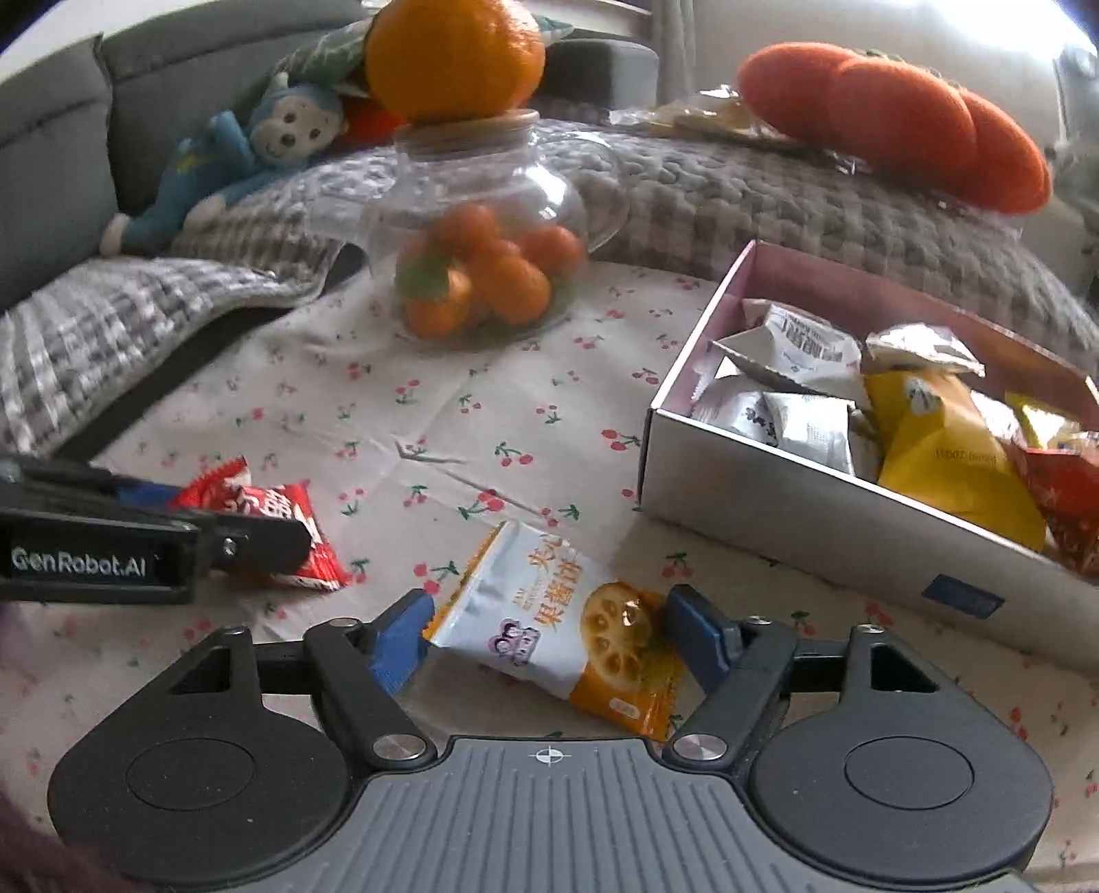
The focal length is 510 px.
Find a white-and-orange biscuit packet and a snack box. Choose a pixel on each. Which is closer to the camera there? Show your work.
White-and-orange biscuit packet: at (536, 612), depth: about 12.6 cm
Snack box: at (722, 485), depth: about 15.6 cm
Depths: 12.6 < 15.6
Closer: white-and-orange biscuit packet
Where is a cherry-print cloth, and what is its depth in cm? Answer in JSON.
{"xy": [413, 448], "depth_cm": 22.0}
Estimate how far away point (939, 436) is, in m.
0.141
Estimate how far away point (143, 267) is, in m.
0.321
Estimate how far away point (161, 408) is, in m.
0.252
